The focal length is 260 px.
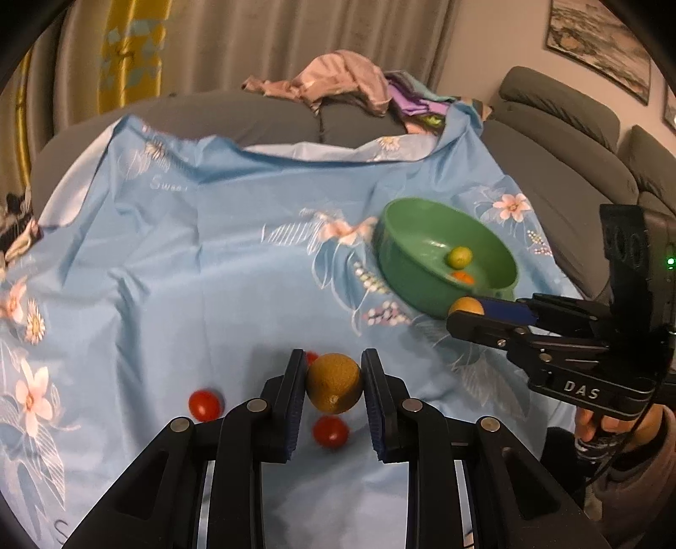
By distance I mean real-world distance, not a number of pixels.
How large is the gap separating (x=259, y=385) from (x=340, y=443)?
8.8 cm

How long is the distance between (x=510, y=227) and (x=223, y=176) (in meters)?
0.719

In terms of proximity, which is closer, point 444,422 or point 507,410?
point 444,422

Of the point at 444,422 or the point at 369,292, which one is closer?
the point at 444,422

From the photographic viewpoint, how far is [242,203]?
0.423 meters

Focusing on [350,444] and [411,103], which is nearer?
[350,444]

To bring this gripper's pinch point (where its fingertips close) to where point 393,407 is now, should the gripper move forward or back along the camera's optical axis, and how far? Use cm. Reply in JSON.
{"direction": "back", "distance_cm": 5.3}

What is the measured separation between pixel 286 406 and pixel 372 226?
330mm

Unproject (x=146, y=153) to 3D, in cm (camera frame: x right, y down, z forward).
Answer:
(-39.0, -27.9, 37.3)

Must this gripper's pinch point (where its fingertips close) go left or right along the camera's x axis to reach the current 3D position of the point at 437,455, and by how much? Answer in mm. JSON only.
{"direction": "right", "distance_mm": 27}

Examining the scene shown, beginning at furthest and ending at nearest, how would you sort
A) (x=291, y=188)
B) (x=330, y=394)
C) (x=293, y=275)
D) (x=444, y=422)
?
1. (x=291, y=188)
2. (x=293, y=275)
3. (x=330, y=394)
4. (x=444, y=422)

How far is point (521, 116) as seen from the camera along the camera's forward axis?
651 millimetres

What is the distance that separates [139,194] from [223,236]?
275mm

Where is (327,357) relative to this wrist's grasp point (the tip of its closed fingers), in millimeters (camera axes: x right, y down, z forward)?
(-4, -5, -20)

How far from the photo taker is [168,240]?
0.932 ft

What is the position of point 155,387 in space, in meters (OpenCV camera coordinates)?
(-0.166, 0.089, 0.184)

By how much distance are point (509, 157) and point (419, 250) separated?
632 mm

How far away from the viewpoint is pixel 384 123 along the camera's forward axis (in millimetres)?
621

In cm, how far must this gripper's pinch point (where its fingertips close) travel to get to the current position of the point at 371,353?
2.3

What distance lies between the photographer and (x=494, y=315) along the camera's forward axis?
15.2 cm

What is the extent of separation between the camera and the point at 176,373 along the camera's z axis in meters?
0.201

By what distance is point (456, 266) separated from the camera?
1.252 ft

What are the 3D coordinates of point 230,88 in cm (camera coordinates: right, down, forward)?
(-39.2, -74.0, 69.0)

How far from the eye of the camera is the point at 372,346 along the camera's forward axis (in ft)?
0.862

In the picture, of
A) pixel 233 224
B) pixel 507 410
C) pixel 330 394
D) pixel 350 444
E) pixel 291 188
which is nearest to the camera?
pixel 330 394

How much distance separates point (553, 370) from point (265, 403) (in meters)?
0.120

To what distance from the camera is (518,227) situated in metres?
0.559
